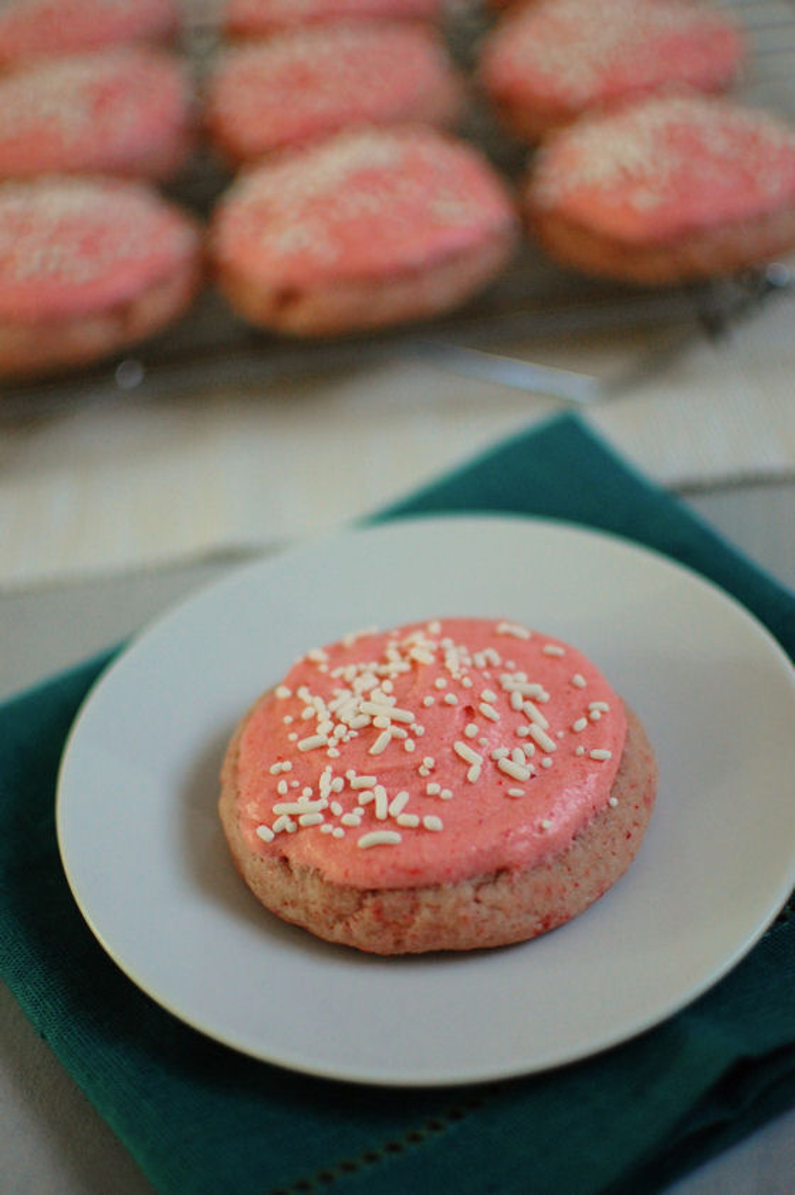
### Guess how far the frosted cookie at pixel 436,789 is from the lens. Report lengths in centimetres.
Maybe 32.0 centimetres.

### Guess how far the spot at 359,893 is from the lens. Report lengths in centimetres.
Maybe 31.0 centimetres.

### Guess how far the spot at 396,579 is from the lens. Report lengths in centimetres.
Maybe 39.6 centimetres.

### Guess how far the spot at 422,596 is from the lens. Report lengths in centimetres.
Maybe 39.2 centimetres.

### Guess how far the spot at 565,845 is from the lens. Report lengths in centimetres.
Maybe 31.6 centimetres.

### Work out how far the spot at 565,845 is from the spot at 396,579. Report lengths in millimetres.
Approximately 97 millimetres.

